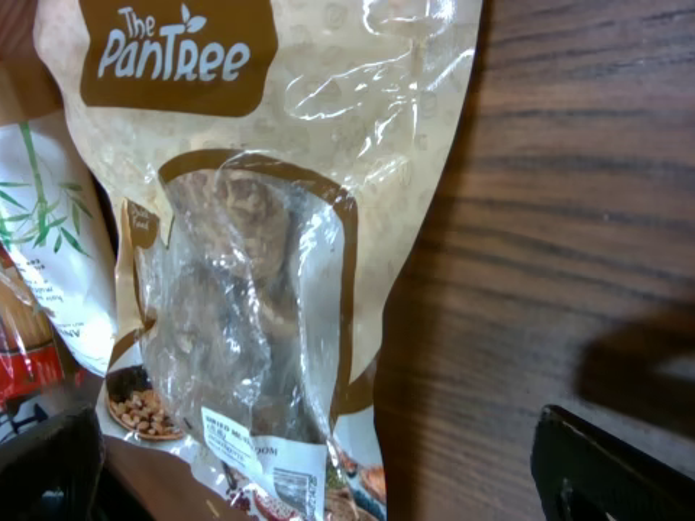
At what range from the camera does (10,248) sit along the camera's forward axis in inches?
8.80

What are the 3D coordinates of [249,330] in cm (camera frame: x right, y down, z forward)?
(-3.1, 2.2, 14.8)

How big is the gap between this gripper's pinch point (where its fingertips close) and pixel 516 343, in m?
0.052

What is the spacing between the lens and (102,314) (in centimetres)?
25.3

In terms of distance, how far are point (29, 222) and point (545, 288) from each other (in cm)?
23.0

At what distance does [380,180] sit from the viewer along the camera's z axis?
105mm

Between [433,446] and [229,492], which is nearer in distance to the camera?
[433,446]

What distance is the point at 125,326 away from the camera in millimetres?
213

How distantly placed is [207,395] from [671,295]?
14.2cm

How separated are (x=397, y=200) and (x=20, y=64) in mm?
190

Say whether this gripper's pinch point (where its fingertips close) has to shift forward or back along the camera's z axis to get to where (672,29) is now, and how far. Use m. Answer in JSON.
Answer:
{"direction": "back", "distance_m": 0.019}

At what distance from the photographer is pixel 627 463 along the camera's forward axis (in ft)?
0.235

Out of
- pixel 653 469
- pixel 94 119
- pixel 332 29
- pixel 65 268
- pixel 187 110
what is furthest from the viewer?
pixel 65 268

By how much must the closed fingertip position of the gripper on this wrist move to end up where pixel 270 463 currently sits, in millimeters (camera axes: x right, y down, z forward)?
(-19, 35, 63)

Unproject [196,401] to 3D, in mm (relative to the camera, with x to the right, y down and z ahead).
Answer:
(-58, 54, 174)

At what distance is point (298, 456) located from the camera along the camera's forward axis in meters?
0.154

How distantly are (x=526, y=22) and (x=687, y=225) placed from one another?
0.045m

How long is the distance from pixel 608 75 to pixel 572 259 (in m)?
0.035

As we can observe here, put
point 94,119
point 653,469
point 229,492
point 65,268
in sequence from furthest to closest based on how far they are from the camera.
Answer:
1. point 65,268
2. point 229,492
3. point 94,119
4. point 653,469

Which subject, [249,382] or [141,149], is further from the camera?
[249,382]

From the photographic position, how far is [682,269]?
0.086m

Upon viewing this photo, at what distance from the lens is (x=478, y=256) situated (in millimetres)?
111

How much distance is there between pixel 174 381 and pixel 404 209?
131 mm

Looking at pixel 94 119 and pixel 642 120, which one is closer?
pixel 642 120

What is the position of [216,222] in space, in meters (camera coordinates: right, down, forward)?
(-0.038, -0.011, 0.133)

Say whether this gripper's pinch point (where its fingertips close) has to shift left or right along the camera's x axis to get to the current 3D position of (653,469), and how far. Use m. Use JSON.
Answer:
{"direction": "right", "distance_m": 0.051}

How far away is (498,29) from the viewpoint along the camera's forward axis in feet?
0.296
